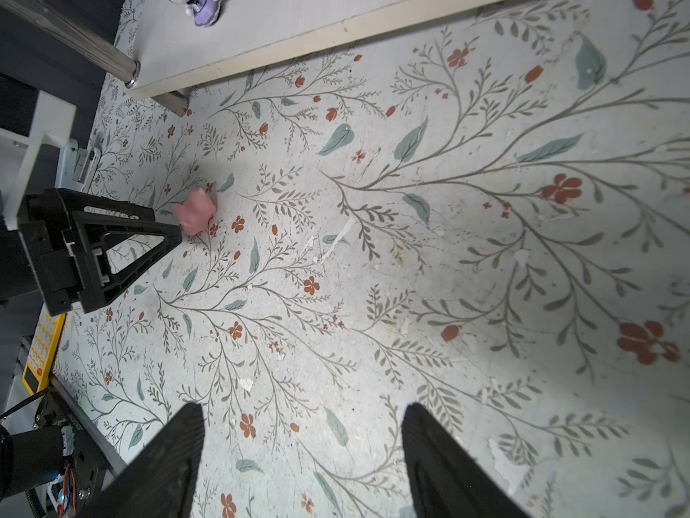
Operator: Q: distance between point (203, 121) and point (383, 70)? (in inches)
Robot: It's about 9 in.
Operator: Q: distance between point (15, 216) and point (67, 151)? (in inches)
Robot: It's about 14 in.
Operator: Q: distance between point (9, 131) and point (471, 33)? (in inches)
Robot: It's about 12 in.
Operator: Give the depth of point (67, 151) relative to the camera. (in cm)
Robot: Around 40 cm.
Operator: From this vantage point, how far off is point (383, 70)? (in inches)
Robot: 9 in or so.
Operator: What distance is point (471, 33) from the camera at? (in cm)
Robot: 21 cm from the camera.
